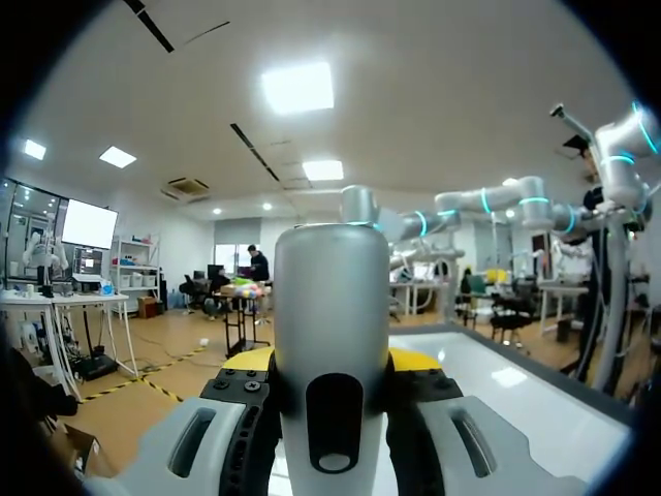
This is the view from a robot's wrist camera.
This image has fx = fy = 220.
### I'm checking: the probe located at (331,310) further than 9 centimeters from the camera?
nope

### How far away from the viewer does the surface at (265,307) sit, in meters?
approximately 4.659 meters

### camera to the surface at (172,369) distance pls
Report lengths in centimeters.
approximately 146.4 centimeters

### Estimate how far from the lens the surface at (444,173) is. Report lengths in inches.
approximately 124.5 inches

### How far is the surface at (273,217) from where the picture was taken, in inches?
approximately 209.1 inches

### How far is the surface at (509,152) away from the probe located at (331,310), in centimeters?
approximately 360.1 centimeters

